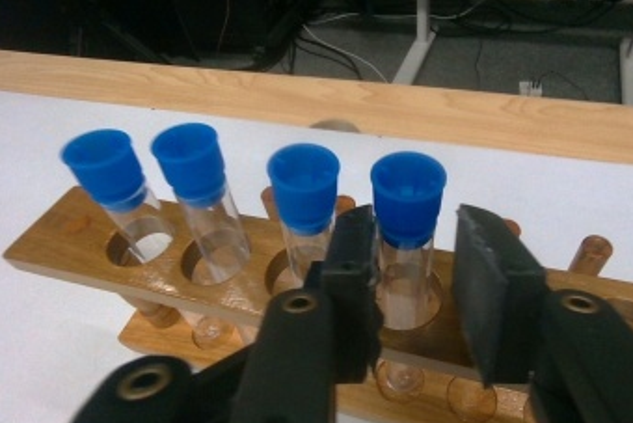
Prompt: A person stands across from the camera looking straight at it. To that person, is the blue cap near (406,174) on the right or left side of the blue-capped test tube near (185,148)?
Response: Left

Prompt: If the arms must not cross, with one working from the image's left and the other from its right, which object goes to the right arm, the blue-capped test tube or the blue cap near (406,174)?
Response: The blue cap

